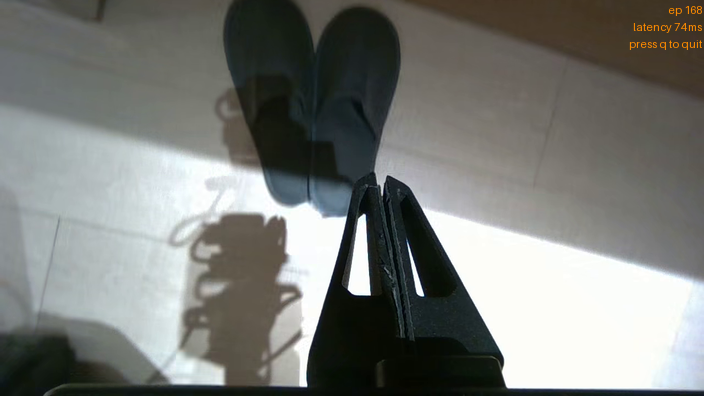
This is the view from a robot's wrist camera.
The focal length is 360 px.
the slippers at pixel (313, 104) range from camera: 44.8 centimetres
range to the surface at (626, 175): 53.2 centimetres
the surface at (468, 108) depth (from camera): 49.6 centimetres
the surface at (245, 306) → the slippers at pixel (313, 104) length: 28.6 centimetres
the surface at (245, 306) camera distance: 48.6 centimetres
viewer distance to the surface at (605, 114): 51.9 centimetres
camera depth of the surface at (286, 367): 49.9 centimetres
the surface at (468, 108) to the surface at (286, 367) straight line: 44.4 centimetres
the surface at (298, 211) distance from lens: 48.3 centimetres
